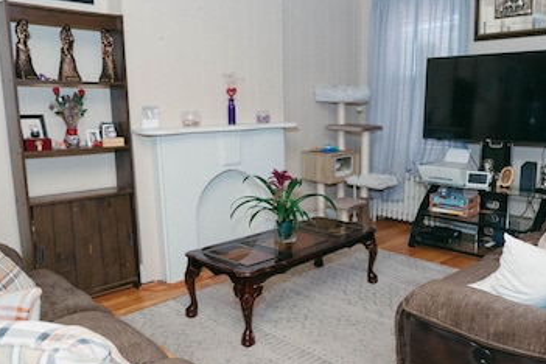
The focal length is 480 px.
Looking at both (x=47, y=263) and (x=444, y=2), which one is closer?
(x=47, y=263)

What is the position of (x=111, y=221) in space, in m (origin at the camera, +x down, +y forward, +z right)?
(0.27, 3.39, -1.07)

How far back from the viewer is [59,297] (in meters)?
2.16

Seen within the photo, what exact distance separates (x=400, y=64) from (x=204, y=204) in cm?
237

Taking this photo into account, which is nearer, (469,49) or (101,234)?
(101,234)

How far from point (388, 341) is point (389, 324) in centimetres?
19

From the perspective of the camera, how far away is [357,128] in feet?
15.0

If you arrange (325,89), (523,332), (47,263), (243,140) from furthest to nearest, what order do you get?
1. (325,89)
2. (243,140)
3. (47,263)
4. (523,332)

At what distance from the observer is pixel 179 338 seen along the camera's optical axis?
108 inches

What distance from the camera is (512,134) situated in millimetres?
3755

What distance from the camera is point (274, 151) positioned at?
4.16 m

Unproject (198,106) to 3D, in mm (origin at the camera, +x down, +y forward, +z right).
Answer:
(-581, 3844, -559)

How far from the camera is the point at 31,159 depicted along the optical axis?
130 inches

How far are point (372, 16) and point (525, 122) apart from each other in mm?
2003

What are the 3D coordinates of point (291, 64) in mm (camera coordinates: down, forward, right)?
(-1116, 4632, 197)

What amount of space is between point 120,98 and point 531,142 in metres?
3.11

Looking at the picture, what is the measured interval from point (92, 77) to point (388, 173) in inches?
114

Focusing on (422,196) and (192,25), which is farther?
(422,196)

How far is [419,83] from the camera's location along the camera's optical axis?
15.0 ft

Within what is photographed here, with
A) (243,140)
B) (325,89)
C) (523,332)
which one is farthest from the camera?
(325,89)

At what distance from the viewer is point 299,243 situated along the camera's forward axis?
9.75ft

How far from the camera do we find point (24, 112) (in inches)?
128

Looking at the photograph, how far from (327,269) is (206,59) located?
73.9 inches
